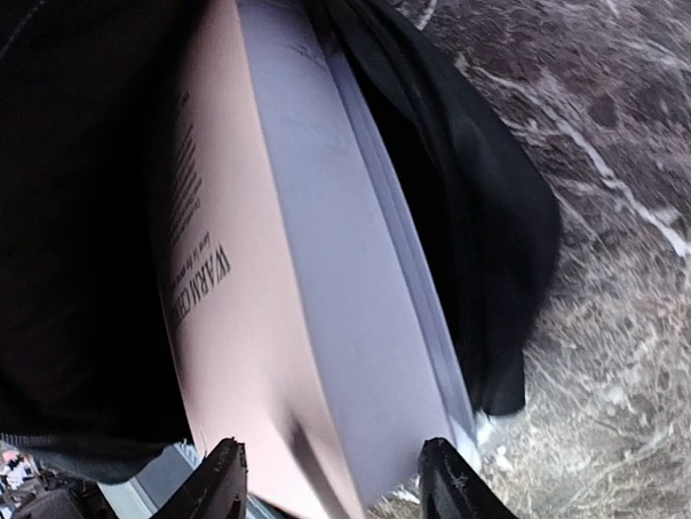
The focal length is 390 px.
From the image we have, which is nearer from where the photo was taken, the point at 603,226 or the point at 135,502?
the point at 603,226

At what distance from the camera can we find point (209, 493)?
2.60 inches

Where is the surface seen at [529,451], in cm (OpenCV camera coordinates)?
(11.0, 11.4, 19.7)

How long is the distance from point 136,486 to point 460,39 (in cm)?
76.3

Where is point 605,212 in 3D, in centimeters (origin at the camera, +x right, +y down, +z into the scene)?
(13.0, -2.3, 16.5)

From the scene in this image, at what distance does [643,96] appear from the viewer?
14.5cm

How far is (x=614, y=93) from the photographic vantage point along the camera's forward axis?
6.04 inches

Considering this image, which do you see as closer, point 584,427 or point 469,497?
point 469,497

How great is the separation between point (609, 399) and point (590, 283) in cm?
6.5

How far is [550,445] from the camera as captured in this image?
189 mm

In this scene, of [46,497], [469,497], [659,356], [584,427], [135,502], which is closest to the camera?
[469,497]

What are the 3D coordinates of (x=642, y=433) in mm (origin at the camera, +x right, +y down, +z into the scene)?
(163, 94, 157)

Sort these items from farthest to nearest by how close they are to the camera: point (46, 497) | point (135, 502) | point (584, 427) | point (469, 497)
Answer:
1. point (46, 497)
2. point (135, 502)
3. point (584, 427)
4. point (469, 497)

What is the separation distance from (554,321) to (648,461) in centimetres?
10.4

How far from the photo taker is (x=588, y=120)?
0.539ft

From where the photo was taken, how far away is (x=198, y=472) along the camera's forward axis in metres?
0.073

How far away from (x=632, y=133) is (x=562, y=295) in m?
0.091

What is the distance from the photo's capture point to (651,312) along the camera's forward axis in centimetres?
15.5

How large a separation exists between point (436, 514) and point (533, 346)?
14.1cm

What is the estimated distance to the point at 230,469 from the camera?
78 mm

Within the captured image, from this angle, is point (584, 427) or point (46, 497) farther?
point (46, 497)

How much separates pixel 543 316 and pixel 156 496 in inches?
25.28

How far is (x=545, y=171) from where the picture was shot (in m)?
0.182
